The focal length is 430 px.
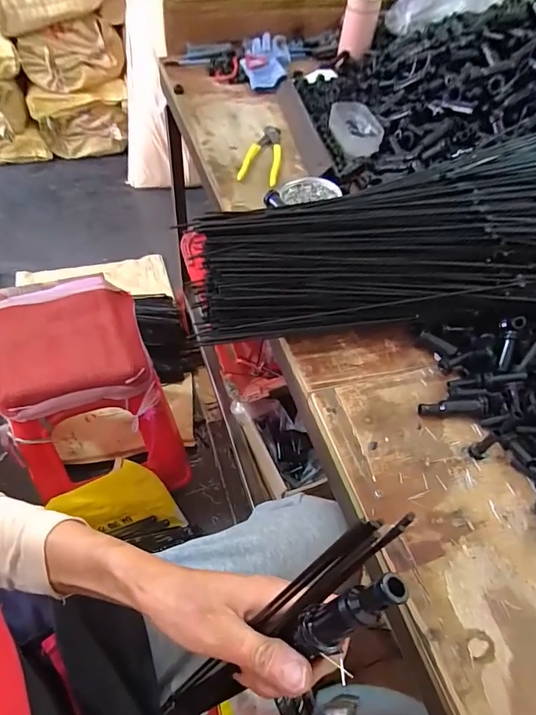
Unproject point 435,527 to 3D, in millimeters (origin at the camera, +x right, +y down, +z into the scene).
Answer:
(154, 162, 386)

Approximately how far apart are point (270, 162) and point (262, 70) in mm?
279

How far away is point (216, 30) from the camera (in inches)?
40.04

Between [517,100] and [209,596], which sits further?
[517,100]

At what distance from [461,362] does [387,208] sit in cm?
19.1

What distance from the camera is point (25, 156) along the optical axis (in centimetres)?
207.5

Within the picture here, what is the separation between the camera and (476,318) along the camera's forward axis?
1.743ft

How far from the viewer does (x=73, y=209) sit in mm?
1908

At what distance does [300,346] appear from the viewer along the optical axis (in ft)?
1.742

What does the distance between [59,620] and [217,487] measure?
80.5 cm

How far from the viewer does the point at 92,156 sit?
6.983 ft

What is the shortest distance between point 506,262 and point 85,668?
60.3 centimetres

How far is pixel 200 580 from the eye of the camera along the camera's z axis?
24.3 cm

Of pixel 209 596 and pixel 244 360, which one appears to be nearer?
pixel 209 596

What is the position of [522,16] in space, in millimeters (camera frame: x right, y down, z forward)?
(382, -494, 823)

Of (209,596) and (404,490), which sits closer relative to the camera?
(209,596)

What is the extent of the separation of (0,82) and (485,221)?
2.019 meters

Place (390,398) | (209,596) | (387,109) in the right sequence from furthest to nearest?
(387,109) > (390,398) > (209,596)

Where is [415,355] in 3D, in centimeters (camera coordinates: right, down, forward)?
(17.1, 0.9, 53.4)

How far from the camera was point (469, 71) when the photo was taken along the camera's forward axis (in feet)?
2.675

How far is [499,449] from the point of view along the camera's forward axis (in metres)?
0.451

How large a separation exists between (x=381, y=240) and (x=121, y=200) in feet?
6.122

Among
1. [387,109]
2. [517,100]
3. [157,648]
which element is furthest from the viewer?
[387,109]
